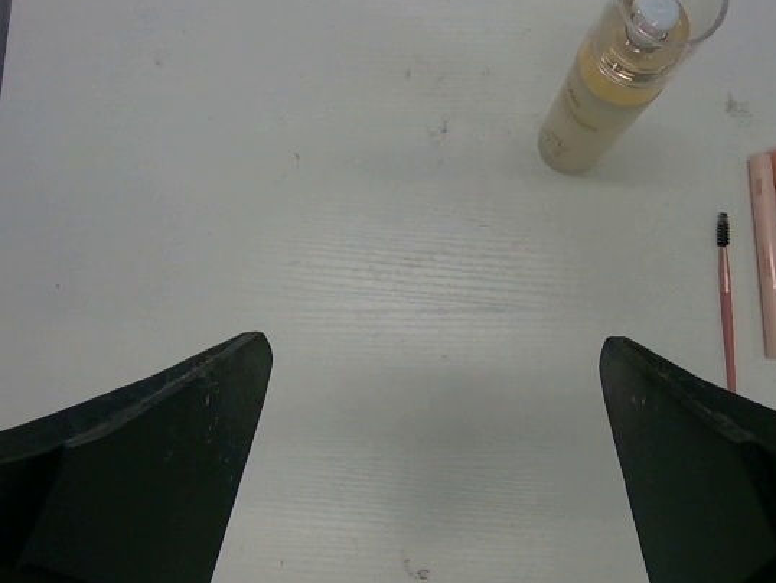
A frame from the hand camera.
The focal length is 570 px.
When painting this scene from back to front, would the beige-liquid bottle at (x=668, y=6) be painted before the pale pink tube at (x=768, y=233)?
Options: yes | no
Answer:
no
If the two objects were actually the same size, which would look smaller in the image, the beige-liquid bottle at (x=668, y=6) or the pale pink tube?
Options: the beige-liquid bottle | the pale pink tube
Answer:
the pale pink tube
